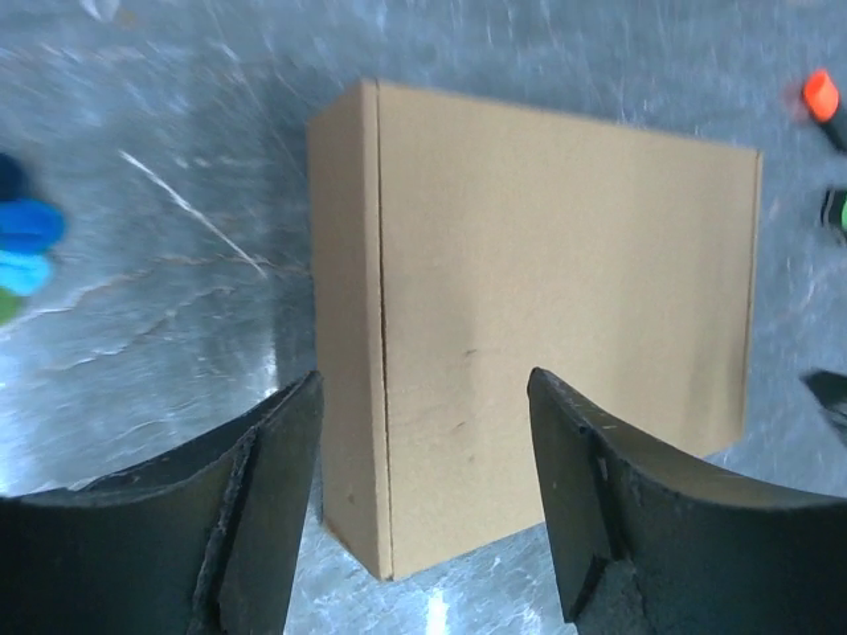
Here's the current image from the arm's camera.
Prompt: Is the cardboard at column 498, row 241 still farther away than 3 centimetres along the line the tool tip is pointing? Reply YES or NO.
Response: YES.

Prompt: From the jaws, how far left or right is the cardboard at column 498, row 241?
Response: Around 0.028 metres right.

